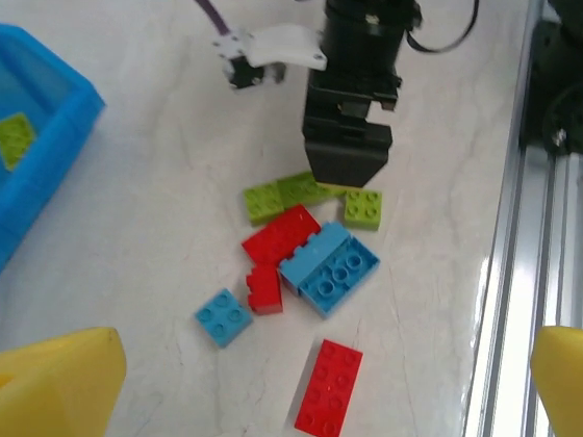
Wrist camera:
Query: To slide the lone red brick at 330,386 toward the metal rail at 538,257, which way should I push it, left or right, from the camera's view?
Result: right
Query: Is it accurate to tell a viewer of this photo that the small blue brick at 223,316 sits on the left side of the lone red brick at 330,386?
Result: yes
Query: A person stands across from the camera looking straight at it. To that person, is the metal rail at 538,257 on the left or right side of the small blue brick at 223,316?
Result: left
